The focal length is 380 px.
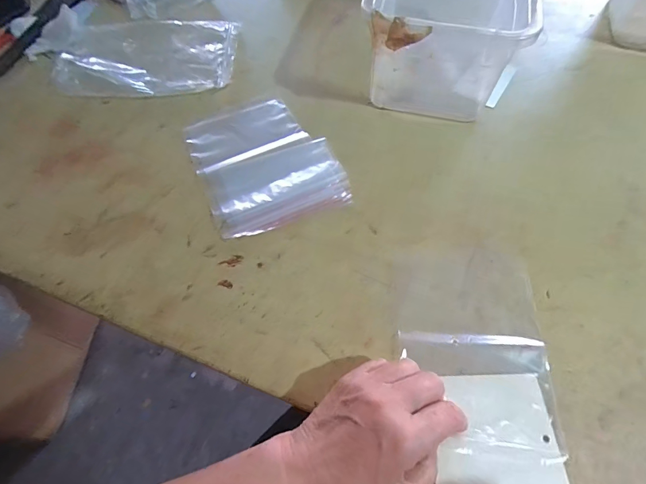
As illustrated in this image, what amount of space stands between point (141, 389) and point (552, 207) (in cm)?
105.1

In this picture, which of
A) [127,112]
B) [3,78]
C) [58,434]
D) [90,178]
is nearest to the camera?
[90,178]

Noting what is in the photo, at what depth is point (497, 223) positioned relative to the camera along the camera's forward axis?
1.335 feet

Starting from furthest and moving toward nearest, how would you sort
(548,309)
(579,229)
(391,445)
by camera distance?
(579,229) > (548,309) > (391,445)

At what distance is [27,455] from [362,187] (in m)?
1.03

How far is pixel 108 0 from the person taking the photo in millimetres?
652

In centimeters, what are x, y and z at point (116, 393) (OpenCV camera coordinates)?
(-55.4, 40.8, 102.0)

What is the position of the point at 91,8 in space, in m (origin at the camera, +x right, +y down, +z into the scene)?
(-0.386, -0.389, 0.634)

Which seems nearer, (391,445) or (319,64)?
(391,445)

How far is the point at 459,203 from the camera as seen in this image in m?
0.42

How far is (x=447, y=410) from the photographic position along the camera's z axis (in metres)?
0.26

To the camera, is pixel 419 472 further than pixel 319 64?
No

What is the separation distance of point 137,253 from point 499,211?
389 millimetres

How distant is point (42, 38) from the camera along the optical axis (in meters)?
0.60

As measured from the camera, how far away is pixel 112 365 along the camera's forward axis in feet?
3.47

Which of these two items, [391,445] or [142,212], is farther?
[142,212]

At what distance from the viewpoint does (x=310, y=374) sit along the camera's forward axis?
32.9cm

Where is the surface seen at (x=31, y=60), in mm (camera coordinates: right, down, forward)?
(-460, -287, 599)

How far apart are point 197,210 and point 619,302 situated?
1.431 feet

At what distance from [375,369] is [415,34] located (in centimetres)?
32.5

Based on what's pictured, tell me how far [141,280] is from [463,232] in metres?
0.33

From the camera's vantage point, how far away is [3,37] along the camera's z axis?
61.8 cm

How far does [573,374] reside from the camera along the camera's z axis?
1.078ft
